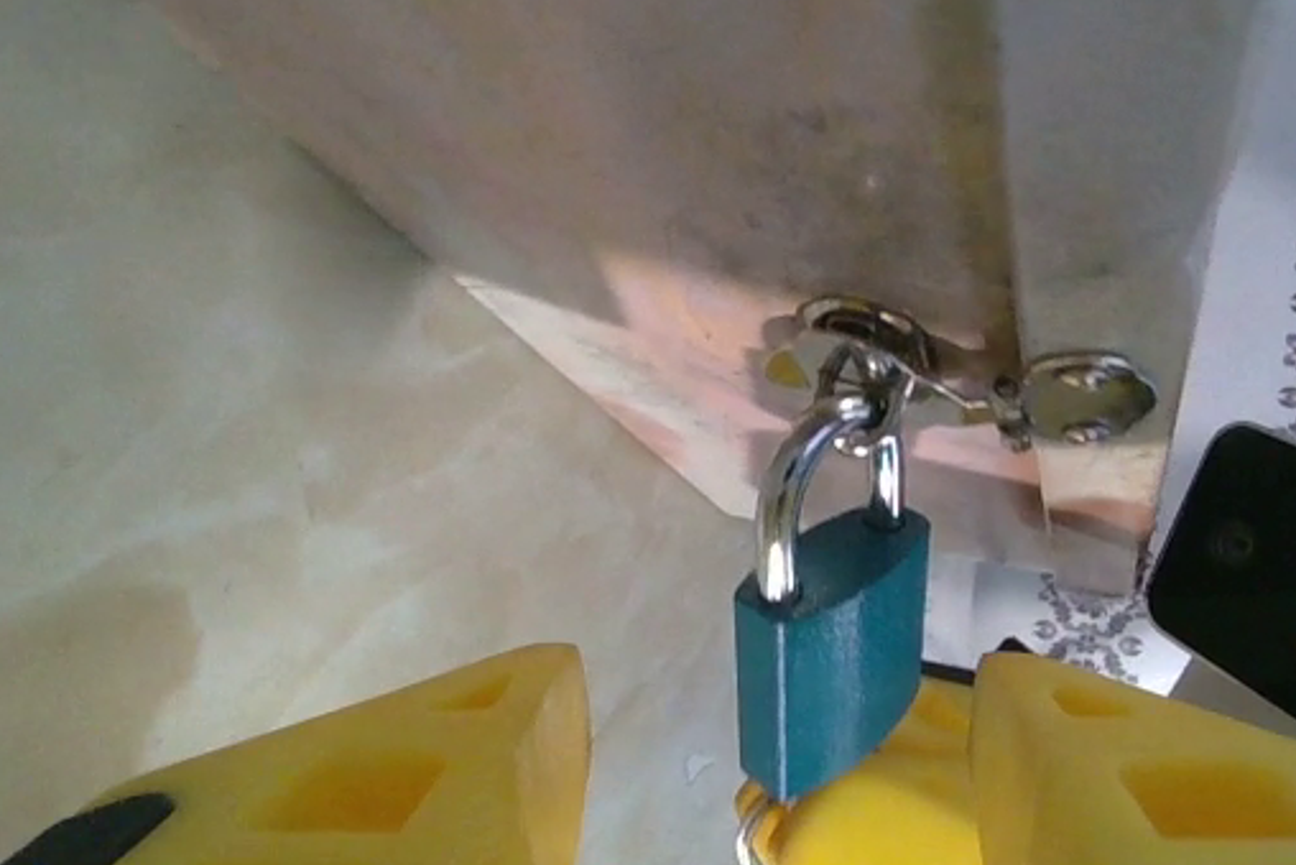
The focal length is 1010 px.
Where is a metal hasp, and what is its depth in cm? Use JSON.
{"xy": [1080, 396], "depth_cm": 9.4}
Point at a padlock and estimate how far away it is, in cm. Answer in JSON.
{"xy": [830, 600], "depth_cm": 10.3}
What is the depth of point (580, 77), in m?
0.074
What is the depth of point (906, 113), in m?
0.067
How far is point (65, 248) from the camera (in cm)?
7.9
